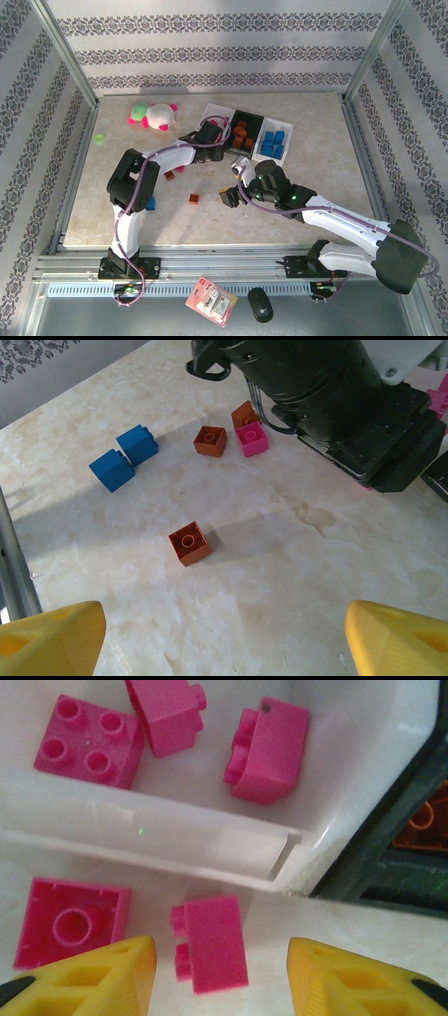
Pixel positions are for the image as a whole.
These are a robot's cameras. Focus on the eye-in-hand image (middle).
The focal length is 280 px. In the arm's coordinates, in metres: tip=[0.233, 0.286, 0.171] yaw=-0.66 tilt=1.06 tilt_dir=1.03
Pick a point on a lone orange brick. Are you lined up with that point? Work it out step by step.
Lone orange brick: pixel (189, 543)
Going straight down, the gripper lands at: (266, 662)
Offset right in the image ≈ -0.068 m
Offset up in the image ≈ 0.108 m
Image right, in the arm's axes = (cos(yaw), sin(yaw)) = (cos(-0.66), sin(-0.66)) = (0.790, -0.613)
Image up, in the arm's axes = (-sin(yaw), cos(yaw)) = (0.613, 0.790)
Move = offset right × image right + offset up × image up = -0.068 × (0.790, -0.613) + 0.108 × (0.613, 0.790) = (0.012, 0.127) m
Target = tip + move = (0.233, 0.286) + (0.012, 0.127) = (0.245, 0.413) m
Distance to move = √(0.012² + 0.127²) = 0.128 m
Lined up (within 0.02 m)? 0.128 ≥ 0.02, so no
